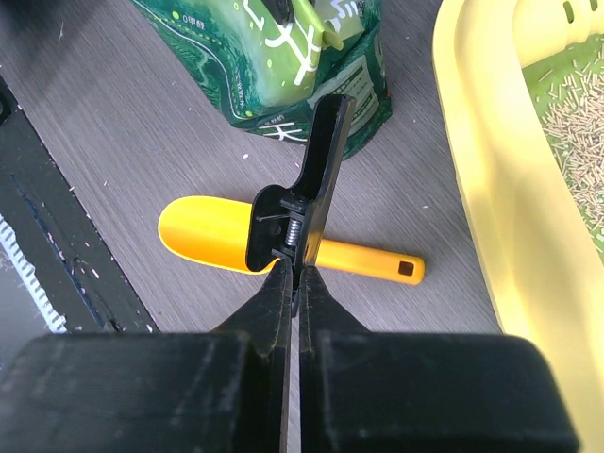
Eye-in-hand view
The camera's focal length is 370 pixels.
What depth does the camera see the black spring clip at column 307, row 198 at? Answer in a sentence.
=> The image puts the black spring clip at column 307, row 198 at a depth of 14.0 cm.
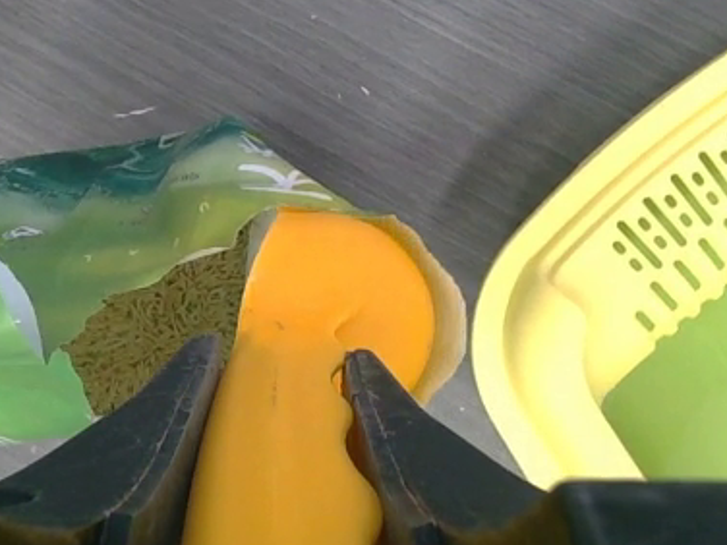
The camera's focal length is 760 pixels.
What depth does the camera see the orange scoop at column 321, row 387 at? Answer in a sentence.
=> The image puts the orange scoop at column 321, row 387 at a depth of 12.3 cm.
